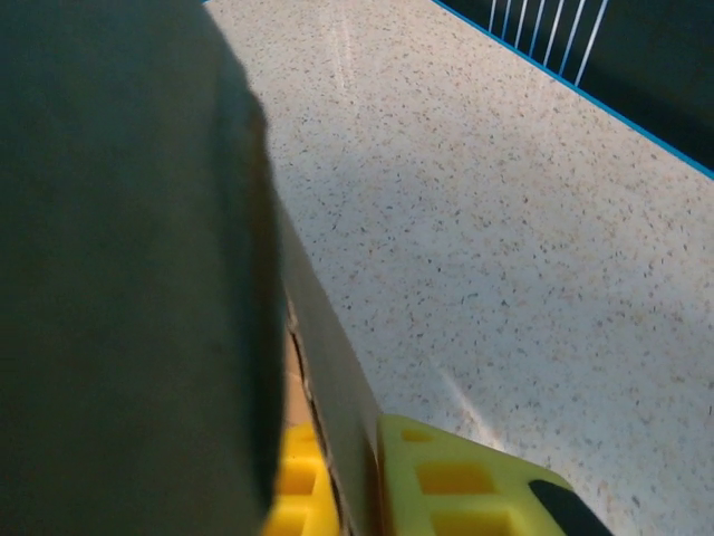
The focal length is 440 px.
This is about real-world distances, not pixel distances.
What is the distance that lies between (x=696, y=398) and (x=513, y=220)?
0.445 feet

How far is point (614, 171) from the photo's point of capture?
29.4 cm

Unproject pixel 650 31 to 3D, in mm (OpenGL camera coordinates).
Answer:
(197, 162, -291)

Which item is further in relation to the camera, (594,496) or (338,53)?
(338,53)

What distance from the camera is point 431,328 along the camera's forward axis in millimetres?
251

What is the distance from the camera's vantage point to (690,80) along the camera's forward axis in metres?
0.285

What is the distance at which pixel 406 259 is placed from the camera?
278mm

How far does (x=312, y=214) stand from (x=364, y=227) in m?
0.039

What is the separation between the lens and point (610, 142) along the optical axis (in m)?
0.309

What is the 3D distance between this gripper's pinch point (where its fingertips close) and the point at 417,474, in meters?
0.028

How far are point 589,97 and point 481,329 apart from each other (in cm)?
23.1

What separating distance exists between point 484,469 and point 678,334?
0.221 meters

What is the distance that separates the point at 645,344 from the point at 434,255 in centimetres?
12.5

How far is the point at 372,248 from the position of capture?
28.6 centimetres

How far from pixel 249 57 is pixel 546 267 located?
0.348 m

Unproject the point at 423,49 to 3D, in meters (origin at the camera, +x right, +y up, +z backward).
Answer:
(0.059, 0.204, -0.398)

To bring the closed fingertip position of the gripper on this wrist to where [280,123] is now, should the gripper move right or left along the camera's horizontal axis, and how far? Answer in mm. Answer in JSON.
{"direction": "left", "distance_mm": 67}

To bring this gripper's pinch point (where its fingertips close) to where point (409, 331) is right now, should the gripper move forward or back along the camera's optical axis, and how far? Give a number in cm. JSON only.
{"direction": "forward", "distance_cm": 15.9}

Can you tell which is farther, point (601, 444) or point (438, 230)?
point (438, 230)

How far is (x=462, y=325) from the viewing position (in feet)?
0.818

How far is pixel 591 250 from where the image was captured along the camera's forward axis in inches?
10.38

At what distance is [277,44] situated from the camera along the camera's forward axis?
436 millimetres

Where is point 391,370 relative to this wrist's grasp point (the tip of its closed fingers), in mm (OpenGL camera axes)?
(16, -19, -148)

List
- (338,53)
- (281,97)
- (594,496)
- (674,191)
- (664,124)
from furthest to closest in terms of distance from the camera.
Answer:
(338,53) → (281,97) → (664,124) → (674,191) → (594,496)

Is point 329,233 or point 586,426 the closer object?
point 586,426

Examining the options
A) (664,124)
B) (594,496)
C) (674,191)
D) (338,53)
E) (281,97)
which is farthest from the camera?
(338,53)

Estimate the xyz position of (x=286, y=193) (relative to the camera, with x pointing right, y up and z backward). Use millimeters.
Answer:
(-54, 58, -323)
